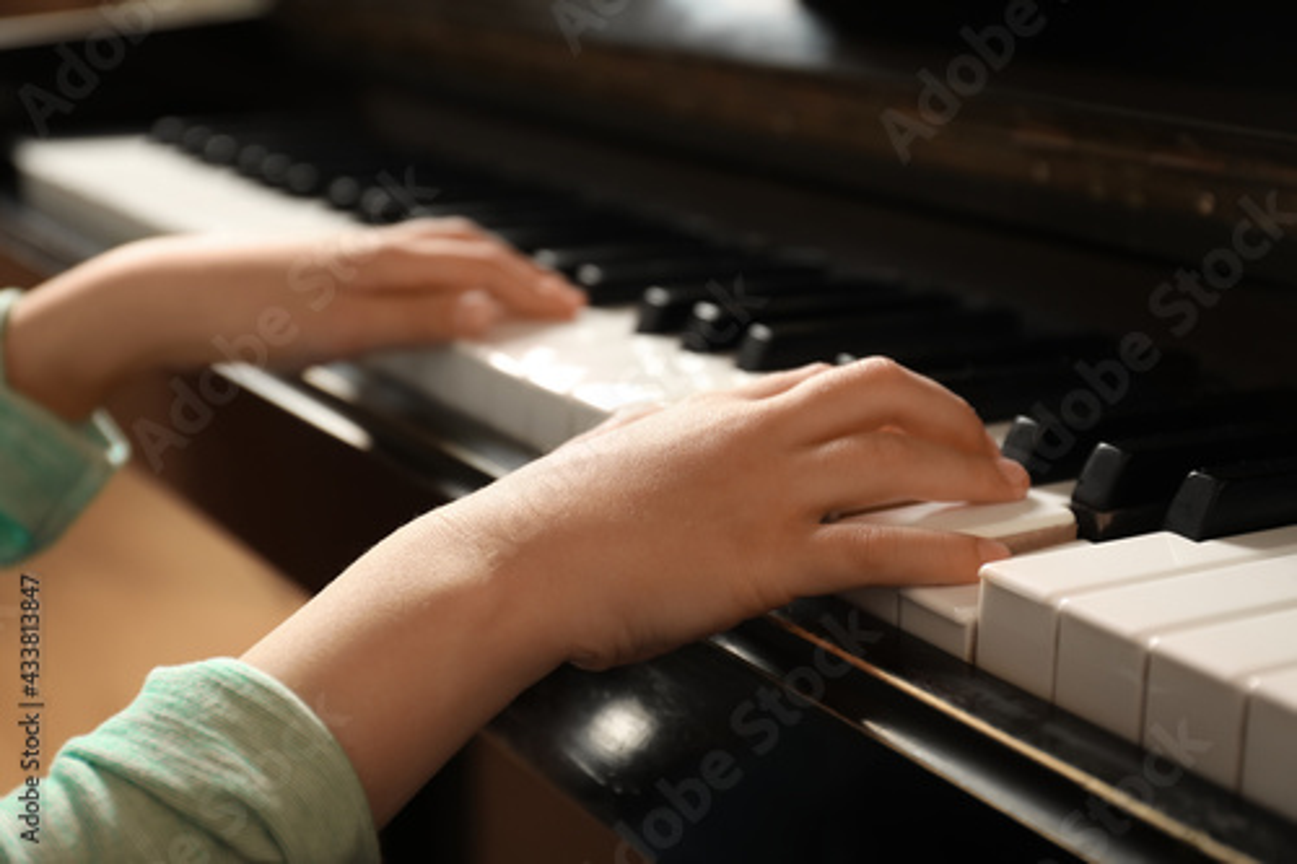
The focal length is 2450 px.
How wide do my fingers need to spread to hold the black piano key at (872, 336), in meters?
0.011 m
